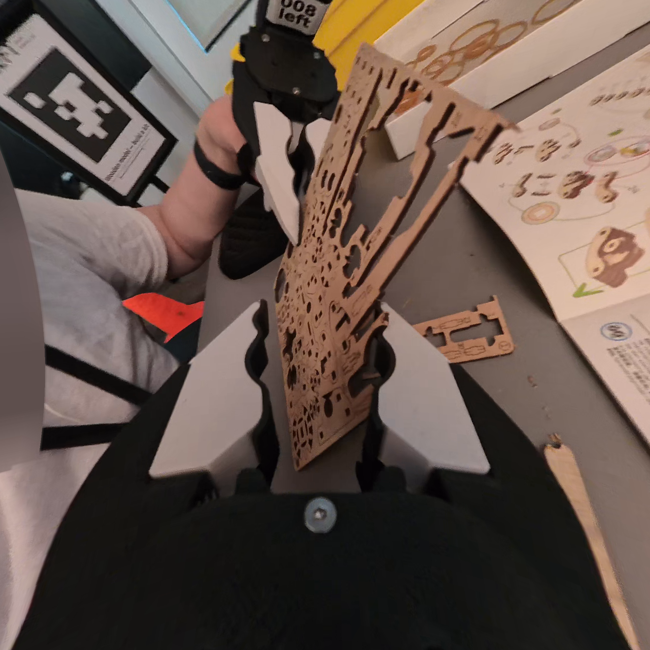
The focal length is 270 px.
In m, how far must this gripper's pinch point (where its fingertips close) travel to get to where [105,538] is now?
0.122

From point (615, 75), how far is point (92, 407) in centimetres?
43.9

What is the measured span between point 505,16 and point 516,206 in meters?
0.247

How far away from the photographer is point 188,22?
6.212 ft

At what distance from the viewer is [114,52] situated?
0.929 m

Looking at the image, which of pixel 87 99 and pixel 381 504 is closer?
pixel 381 504

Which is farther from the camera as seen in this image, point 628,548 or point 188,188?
point 188,188

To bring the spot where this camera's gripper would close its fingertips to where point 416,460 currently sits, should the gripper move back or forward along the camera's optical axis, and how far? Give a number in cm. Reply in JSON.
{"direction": "back", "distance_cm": 8.9}

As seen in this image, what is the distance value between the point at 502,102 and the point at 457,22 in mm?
178

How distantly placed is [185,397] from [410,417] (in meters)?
0.064

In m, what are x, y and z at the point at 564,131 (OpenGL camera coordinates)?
(0.142, 0.115, -0.162)

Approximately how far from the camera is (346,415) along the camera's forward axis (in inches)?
4.68

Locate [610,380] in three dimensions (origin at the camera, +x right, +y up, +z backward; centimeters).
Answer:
(11.4, -2.2, -10.8)

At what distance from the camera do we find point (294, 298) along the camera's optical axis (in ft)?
0.630

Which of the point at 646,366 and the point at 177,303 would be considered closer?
the point at 646,366

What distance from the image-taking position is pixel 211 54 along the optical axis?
1.998 meters

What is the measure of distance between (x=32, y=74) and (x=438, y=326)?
876 millimetres

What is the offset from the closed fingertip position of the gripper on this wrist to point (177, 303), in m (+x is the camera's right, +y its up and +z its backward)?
(-0.944, 0.123, -1.596)

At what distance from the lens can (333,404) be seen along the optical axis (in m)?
0.127

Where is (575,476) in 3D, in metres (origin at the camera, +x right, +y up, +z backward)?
(0.094, -0.057, -0.103)

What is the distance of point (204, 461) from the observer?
2.47 inches

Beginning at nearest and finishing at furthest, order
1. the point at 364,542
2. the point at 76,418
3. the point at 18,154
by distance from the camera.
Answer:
the point at 364,542 → the point at 76,418 → the point at 18,154

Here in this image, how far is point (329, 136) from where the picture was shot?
174 mm

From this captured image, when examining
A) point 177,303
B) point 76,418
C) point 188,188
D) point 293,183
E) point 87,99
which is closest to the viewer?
point 293,183

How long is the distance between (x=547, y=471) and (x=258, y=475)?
0.211ft

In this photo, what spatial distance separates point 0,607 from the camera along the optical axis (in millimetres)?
170

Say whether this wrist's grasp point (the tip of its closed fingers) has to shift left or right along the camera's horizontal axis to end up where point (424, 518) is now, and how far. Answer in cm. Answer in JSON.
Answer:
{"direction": "right", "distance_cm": 2.0}
